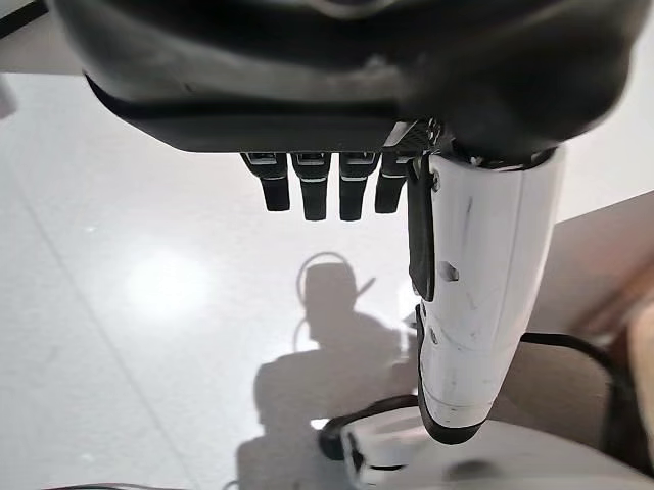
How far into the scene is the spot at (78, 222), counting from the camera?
Looks like 23.8in.

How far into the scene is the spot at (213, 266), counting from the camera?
Looks like 23.0in.

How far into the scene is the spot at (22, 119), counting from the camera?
Looks like 26.3in.

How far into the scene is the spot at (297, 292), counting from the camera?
Looks like 22.6in.

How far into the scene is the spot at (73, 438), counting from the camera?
Looks like 19.7in.

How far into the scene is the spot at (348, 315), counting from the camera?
Looks like 22.2in.

